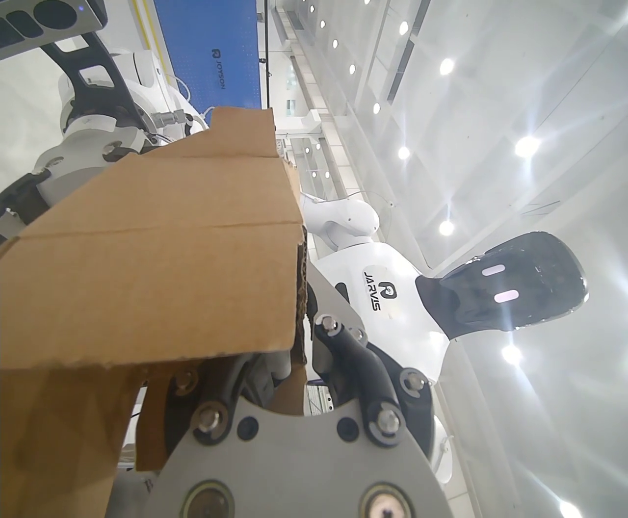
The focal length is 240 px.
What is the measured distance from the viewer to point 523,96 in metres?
2.766

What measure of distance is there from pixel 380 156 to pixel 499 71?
243.3 cm

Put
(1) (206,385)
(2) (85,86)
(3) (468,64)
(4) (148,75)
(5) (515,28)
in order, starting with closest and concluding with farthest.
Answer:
(1) (206,385) < (2) (85,86) < (4) (148,75) < (5) (515,28) < (3) (468,64)

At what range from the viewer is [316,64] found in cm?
635.5

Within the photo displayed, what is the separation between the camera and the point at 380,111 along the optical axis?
16.190ft

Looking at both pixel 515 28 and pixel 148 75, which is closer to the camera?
pixel 148 75

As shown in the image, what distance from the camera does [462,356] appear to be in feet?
12.212

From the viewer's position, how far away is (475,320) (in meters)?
0.445

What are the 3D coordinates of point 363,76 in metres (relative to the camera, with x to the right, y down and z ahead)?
(1.401, -4.110, 4.983)

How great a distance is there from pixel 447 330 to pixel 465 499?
18.790ft

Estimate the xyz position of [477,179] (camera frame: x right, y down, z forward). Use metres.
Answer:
(2.758, -1.302, 3.520)

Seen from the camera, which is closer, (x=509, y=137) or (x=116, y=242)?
(x=116, y=242)

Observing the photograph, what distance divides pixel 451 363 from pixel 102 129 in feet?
16.432

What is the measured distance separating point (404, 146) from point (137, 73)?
536.6cm

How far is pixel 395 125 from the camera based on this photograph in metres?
4.687

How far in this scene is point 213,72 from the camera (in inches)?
96.05

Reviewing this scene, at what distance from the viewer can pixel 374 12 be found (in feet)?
14.136
